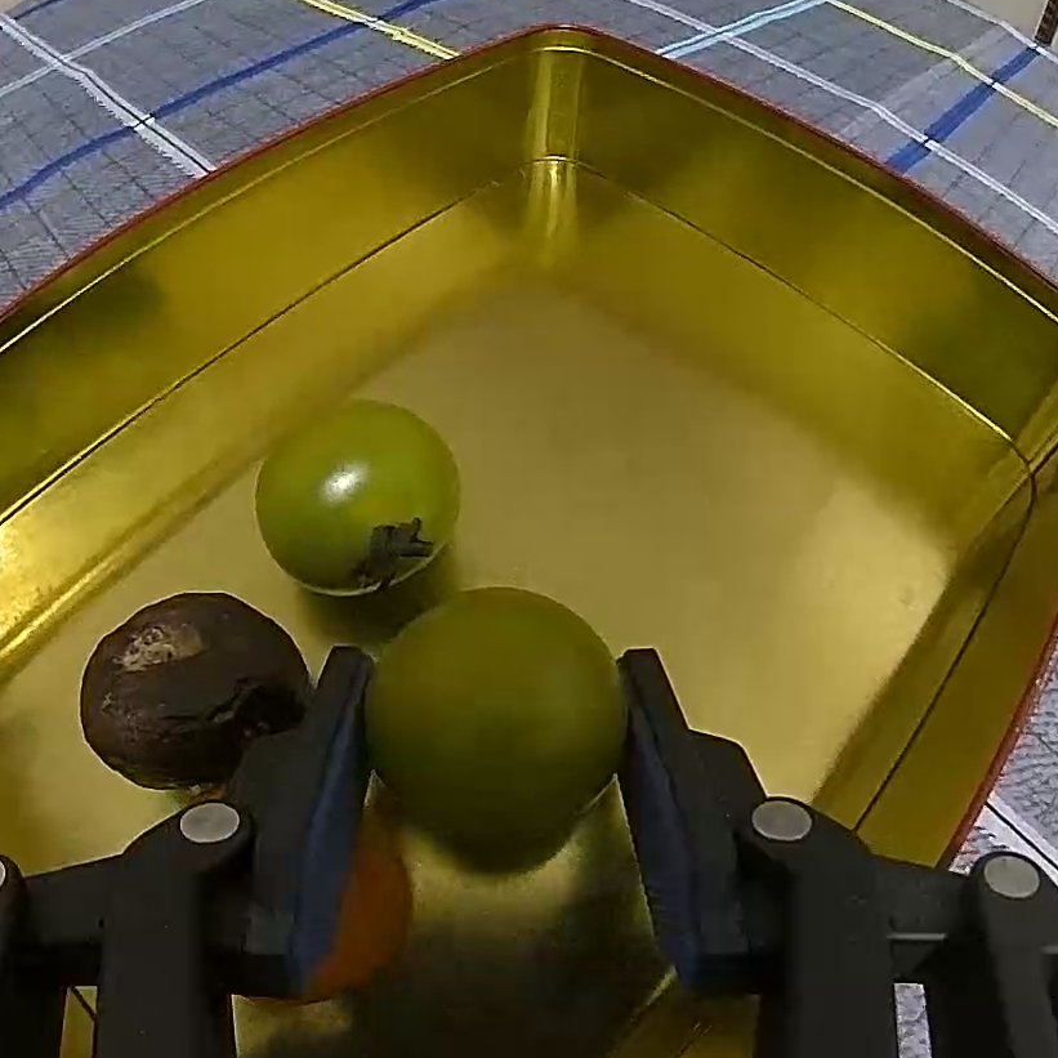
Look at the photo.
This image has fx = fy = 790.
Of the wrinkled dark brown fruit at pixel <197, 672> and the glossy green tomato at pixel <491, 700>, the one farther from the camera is the wrinkled dark brown fruit.
